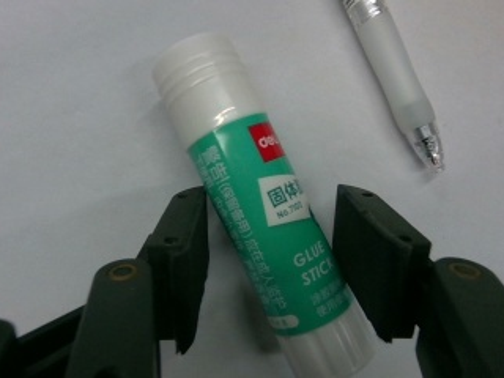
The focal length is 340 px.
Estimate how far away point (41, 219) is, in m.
0.10
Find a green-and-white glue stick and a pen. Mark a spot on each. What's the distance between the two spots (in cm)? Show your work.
Green-and-white glue stick: pixel (257, 194), depth ~ 8.5 cm
Pen: pixel (402, 101), depth ~ 11.0 cm
Gap across the image ~ 5.6 cm
Depth gap = 11.0 - 8.5 = 2.5 cm
Total distance = sqrt(gap across the image**2 + depth gap**2) = sqrt(5.6**2 + 2.5**2) = 6.1 cm
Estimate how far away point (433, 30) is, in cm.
12.0
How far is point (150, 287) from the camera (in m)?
0.06
